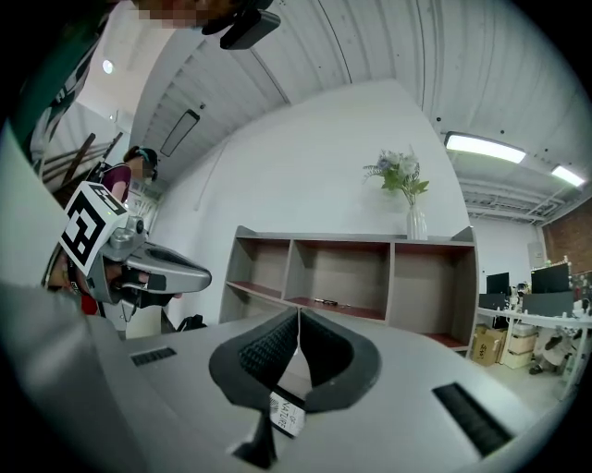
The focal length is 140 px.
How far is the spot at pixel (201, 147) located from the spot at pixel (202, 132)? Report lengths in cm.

38.2 cm

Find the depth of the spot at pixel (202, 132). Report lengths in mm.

1866 mm

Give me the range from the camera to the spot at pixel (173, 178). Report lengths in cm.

299.1 cm

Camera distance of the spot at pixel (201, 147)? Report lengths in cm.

217.3 cm

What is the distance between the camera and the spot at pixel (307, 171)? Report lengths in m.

0.829 m

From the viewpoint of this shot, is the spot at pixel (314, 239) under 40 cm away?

no

